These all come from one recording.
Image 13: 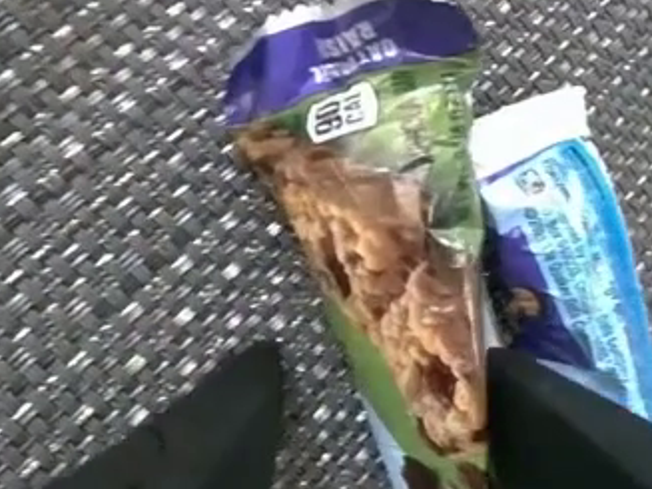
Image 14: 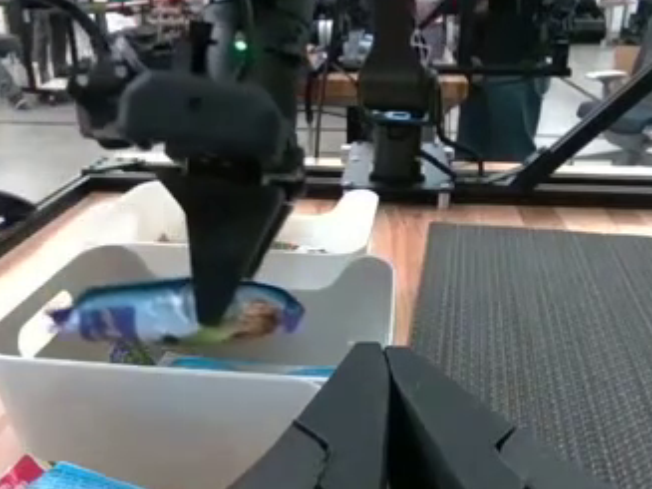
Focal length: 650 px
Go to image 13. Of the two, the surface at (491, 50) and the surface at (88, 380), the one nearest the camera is the surface at (88, 380).
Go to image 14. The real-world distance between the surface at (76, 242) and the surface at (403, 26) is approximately 15 inches.
